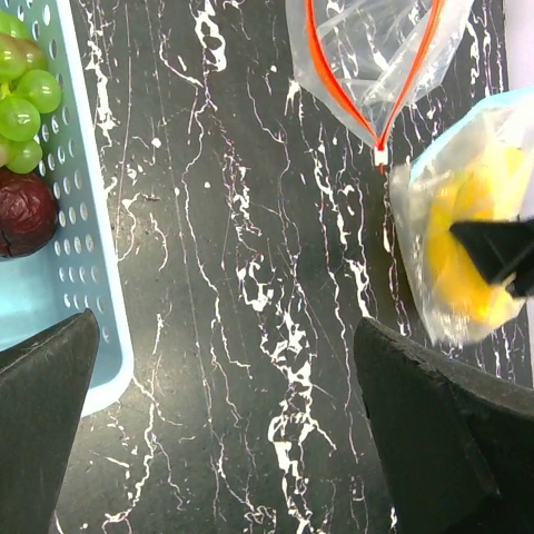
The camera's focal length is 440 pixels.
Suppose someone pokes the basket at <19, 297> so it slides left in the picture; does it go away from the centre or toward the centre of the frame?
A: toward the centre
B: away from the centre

B

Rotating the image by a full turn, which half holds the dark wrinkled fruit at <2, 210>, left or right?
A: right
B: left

B

